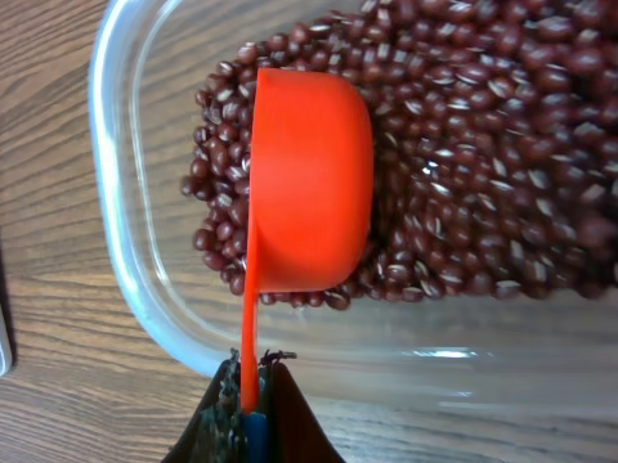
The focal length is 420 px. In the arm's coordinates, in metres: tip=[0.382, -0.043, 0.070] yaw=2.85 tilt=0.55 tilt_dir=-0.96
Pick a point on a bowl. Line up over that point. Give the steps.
Bowl: at (569, 354)
Spot straight below the gripper: (351, 300)
Gap right in the picture ≈ 0.072 m
Gap up in the picture ≈ -0.009 m
Picture right, in the arm's axes = (cos(yaw), sin(yaw)) = (cos(2.85), sin(2.85)) = (-0.958, 0.287)
Picture up, in the arm's axes = (-sin(yaw), cos(yaw)) = (-0.287, -0.958)
Move = gap right * picture right + gap up * picture up = 0.072 * (-0.958, 0.287) + (-0.009) * (-0.287, -0.958) = (-0.066, 0.029) m
Goal = tip + move = (0.382, -0.043) + (-0.066, 0.029) = (0.316, -0.014) m
Length of the move = sqrt((-0.066)^2 + 0.029^2) = 0.072 m
Lined up before moving (within 0.02 m)? 0.072 >= 0.02, so no
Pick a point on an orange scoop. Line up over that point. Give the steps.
Orange scoop: at (312, 142)
Spot straight below the gripper: (351, 300)
Gap right in the picture ≈ 0.007 m (measured parallel to the ground, though from here the point appears left of the landing spot)
Gap up in the picture ≈ 0.054 m
Picture right, in the arm's axes = (cos(yaw), sin(yaw)) = (cos(2.85), sin(2.85)) = (-0.958, 0.287)
Picture up, in the arm's axes = (-sin(yaw), cos(yaw)) = (-0.287, -0.958)
Move = gap right * picture right + gap up * picture up = 0.007 * (-0.958, 0.287) + 0.054 * (-0.287, -0.958) = (-0.022, -0.050) m
Goal = tip + move = (0.382, -0.043) + (-0.022, -0.050) = (0.360, -0.093) m
Length of the move = sqrt((-0.022)^2 + (-0.050)^2) = 0.055 m
Lined up before moving (within 0.02 m)? 0.055 >= 0.02, so no
